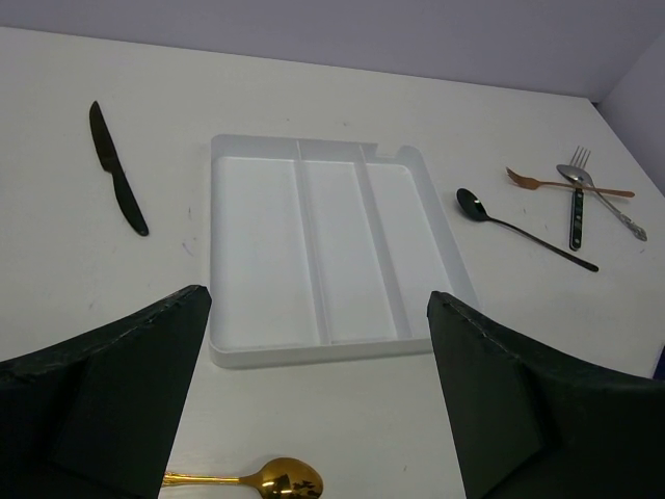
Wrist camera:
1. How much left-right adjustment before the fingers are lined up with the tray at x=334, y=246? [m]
right: 0.006
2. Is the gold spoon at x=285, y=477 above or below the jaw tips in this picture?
below
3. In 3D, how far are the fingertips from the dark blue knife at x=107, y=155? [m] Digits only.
0.409
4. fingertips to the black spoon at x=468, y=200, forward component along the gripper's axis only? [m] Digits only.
0.302
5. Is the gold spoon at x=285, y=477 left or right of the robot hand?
left
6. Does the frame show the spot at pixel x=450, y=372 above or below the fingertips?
below
